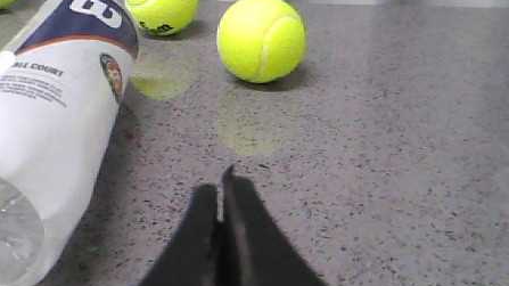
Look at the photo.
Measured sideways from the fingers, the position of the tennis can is 3.0 inches left.
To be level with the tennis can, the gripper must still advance 3.7 inches.
